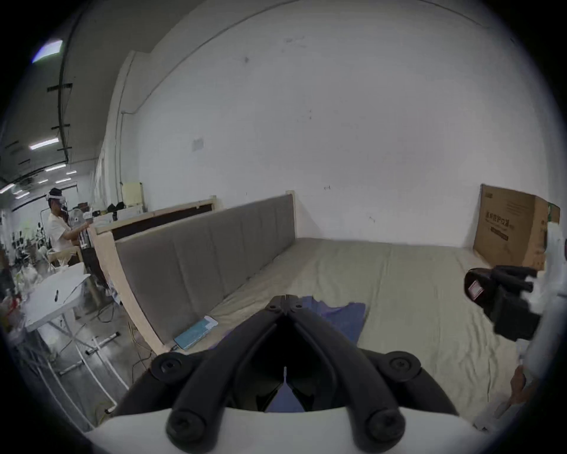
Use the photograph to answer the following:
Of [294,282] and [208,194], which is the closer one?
[294,282]

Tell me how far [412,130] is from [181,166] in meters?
2.375

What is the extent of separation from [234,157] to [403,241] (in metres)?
1.572

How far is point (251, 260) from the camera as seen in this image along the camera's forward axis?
79.9 centimetres

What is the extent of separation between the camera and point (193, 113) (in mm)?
1489

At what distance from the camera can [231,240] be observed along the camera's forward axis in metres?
0.676

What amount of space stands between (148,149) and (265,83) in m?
2.410

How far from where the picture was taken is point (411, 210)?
94.8 centimetres

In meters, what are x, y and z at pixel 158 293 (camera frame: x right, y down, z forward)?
(-0.362, 0.189, 0.372)

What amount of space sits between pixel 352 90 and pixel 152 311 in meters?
1.588

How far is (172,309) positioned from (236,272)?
33.0cm

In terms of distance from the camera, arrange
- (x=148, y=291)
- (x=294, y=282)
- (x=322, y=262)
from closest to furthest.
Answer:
(x=148, y=291) < (x=294, y=282) < (x=322, y=262)

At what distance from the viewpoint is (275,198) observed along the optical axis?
1.010 meters

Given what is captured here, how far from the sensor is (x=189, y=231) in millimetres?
489

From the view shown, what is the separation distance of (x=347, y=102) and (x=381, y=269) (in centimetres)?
111.1

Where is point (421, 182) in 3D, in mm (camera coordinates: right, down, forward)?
(937, -306, 866)

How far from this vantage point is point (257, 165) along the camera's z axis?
4.452 ft

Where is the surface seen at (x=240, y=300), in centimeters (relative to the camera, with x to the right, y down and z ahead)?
(-17.7, 29.4, 62.8)

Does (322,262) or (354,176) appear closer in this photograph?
(322,262)

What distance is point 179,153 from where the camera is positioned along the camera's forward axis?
5.728 ft

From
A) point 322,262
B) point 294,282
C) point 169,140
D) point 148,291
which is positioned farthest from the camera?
point 169,140

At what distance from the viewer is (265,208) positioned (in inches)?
35.50

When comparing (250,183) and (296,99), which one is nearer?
(296,99)
